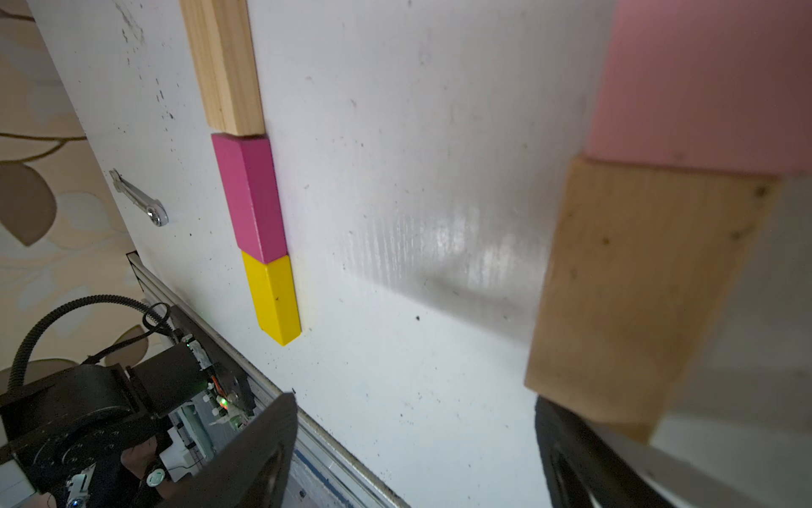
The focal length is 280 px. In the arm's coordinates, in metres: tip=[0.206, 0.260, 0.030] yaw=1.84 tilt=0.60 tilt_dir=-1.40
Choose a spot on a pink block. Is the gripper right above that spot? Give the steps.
Pink block: pixel (711, 83)
Spot straight below the gripper: (445, 367)
Gap right in the image: about 0.047 m
Gap up in the image: about 0.089 m
Image right, in the arm's axes = (cos(yaw), sin(yaw)) = (cos(1.84), sin(1.84)) = (-0.266, 0.964)
Image up, in the arm's axes = (-sin(yaw), cos(yaw)) = (-0.964, -0.266)
Move = gap right * image right + gap up * image up = 0.047 * (-0.266, 0.964) + 0.089 * (-0.964, -0.266) = (-0.098, 0.022) m
Goal = tip + move = (0.206, 0.260) + (-0.098, 0.022) = (0.108, 0.282) m
Length of the move = sqrt((-0.098)^2 + 0.022^2) = 0.100 m
Lined up (within 0.02 m)? 0.100 >= 0.02, so no
